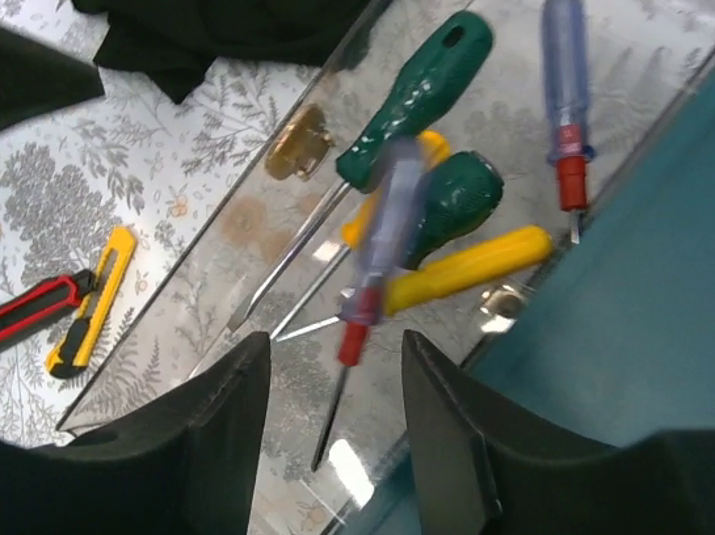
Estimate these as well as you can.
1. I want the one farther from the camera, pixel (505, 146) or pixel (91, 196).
pixel (91, 196)
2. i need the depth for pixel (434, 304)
337 mm
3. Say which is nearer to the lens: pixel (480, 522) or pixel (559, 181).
pixel (480, 522)
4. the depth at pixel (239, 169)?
384 mm
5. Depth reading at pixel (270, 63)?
389 mm
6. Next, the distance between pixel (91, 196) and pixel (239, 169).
133 mm
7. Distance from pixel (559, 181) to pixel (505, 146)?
114 mm
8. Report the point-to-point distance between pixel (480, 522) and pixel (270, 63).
383 mm
